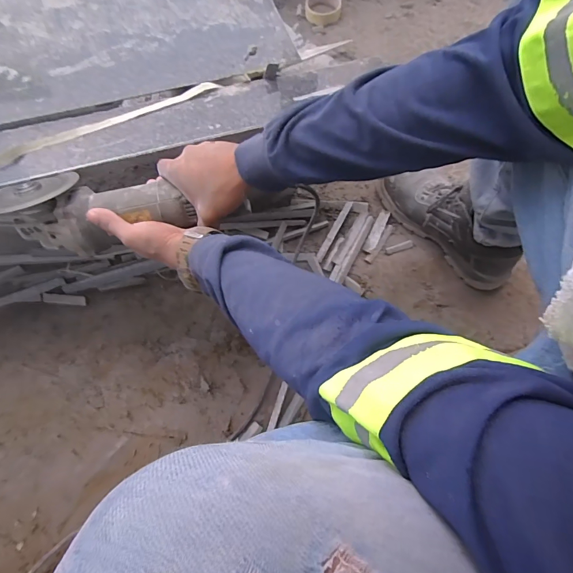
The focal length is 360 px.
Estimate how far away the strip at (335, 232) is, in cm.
66.2
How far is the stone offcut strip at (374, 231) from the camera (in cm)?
66.8
